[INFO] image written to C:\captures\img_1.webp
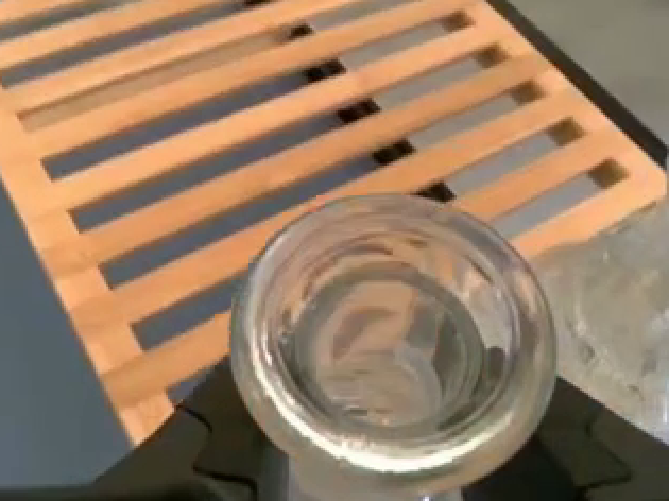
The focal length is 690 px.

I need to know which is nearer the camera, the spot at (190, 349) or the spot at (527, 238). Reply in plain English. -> I'd say the spot at (190, 349).
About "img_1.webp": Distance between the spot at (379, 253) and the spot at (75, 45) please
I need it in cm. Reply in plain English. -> The distance is about 25.9 centimeters.
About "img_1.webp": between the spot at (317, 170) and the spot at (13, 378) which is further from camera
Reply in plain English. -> It's the spot at (13, 378).
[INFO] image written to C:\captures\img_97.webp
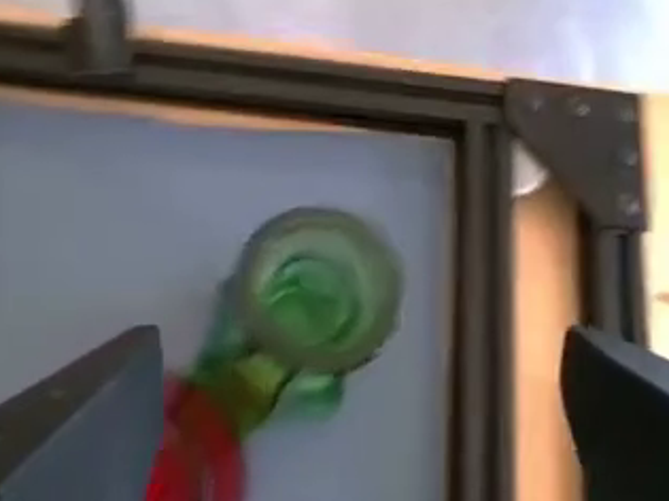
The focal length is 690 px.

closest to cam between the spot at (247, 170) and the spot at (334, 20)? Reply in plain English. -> It looks like the spot at (247, 170) is nearer.
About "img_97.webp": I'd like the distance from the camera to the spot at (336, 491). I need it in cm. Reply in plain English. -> Close to 25.8 centimeters.
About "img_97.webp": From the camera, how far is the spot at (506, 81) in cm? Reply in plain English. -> About 29.1 centimeters.
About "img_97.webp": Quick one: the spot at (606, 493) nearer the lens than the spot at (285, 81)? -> yes
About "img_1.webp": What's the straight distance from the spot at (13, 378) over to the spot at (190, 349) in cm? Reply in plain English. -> About 20.4 centimeters apart.
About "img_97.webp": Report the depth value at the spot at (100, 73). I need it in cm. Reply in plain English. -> 26.2 centimeters from the camera.
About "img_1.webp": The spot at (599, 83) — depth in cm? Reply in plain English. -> About 180.8 centimeters from the camera.
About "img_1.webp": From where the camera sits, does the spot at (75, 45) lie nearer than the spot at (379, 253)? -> no
